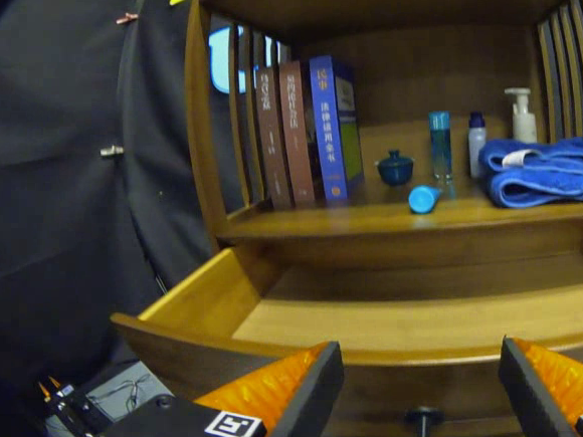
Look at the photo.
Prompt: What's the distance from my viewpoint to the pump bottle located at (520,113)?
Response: approximately 454 mm

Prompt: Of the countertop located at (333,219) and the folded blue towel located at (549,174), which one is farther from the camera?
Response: the countertop

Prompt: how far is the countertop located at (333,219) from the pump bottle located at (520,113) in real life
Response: approximately 410 mm

